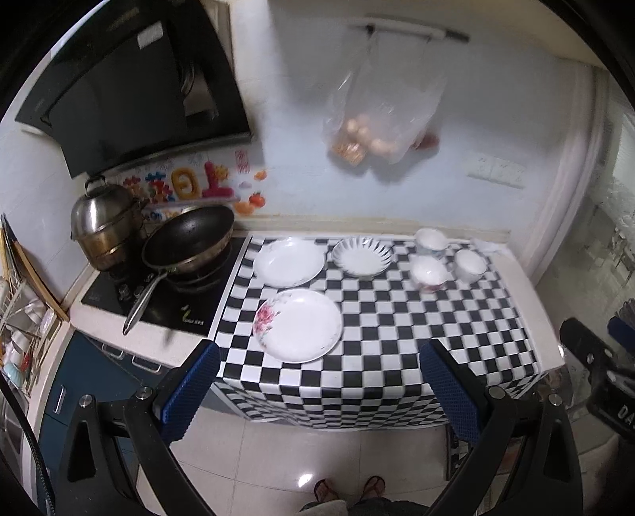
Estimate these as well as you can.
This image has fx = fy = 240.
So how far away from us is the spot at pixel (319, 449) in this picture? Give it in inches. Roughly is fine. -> 34 inches
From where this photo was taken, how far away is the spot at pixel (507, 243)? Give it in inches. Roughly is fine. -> 25 inches
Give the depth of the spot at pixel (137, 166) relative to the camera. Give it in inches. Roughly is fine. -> 22 inches
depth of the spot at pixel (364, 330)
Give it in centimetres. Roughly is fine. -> 44 centimetres
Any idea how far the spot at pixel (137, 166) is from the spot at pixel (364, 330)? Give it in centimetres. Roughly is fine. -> 79 centimetres
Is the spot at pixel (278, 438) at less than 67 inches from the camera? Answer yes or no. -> yes
